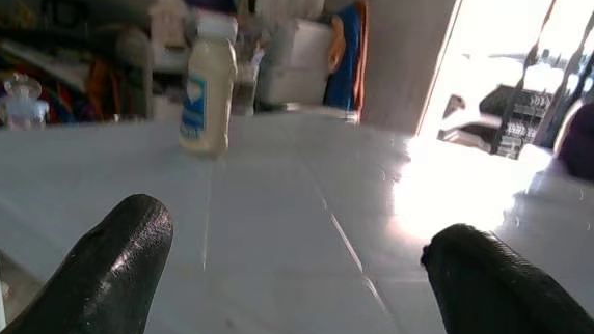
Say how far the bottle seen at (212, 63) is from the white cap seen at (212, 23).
Just about 0.038 m.
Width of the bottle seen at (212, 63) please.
Roughly 0.046 m.
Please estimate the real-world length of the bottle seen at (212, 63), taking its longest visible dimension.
It comes to about 0.140 m.
